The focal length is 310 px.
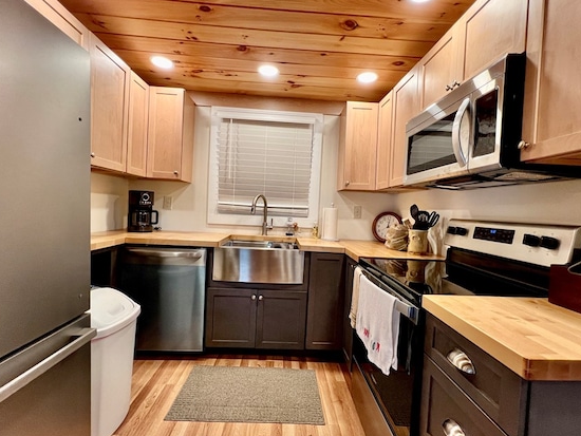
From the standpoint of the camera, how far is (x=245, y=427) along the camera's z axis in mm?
1637

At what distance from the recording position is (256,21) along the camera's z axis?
169 centimetres

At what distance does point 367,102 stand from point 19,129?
2.43 m

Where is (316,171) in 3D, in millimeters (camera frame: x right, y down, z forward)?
(255, -449, 2949)

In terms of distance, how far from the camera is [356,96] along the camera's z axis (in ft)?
8.95

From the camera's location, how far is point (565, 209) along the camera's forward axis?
1139 millimetres

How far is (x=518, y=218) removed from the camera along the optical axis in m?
1.38

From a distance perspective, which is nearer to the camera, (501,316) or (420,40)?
(501,316)

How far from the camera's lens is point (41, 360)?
0.85m

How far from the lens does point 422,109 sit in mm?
1719

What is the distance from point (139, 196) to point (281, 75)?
152 cm

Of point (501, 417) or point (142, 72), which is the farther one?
point (142, 72)

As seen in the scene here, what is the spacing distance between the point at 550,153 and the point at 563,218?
44 cm

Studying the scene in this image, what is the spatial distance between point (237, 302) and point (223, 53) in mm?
1770

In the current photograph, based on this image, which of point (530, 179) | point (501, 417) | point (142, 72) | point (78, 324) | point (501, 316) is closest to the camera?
point (501, 417)

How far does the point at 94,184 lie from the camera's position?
233 centimetres

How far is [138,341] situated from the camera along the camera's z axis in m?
2.31

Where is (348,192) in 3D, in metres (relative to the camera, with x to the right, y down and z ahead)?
(0.56, -0.25, 2.95)

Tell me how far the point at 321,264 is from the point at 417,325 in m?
1.31

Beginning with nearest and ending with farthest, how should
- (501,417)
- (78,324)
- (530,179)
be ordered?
(501,417) < (78,324) < (530,179)

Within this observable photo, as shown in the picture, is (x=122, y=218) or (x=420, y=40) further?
(x=122, y=218)

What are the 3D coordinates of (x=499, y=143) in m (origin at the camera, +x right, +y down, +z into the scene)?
(0.71, -0.25, 1.02)

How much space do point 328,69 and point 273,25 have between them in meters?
0.61
